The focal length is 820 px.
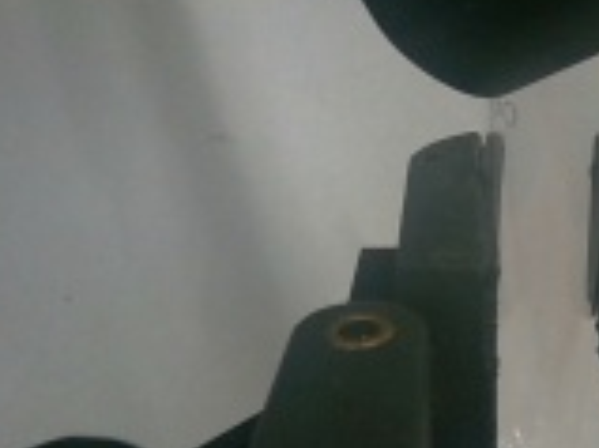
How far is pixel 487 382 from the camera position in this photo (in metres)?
0.08

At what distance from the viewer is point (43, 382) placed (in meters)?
0.16

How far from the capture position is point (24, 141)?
18.1cm

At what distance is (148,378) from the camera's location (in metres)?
0.16

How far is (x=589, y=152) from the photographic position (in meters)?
0.08

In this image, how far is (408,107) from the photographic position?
185 millimetres

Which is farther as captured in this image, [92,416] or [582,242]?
[92,416]

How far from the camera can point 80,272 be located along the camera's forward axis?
16.8cm

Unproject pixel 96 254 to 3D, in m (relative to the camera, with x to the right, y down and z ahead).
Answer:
(-0.037, 0.006, 0.169)

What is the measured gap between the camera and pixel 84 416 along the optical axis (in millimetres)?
155

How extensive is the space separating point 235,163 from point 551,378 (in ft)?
0.33

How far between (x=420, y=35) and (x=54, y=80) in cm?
13.8

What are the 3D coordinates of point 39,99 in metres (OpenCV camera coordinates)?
(-0.052, -0.026, 0.185)

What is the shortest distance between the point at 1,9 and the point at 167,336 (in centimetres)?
8.5

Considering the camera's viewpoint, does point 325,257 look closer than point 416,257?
No

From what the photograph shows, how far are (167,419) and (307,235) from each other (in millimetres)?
44

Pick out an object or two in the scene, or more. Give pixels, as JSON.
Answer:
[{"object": "clear test tube", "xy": [548, 310]}]

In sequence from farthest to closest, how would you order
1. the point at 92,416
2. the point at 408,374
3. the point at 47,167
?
the point at 47,167
the point at 92,416
the point at 408,374
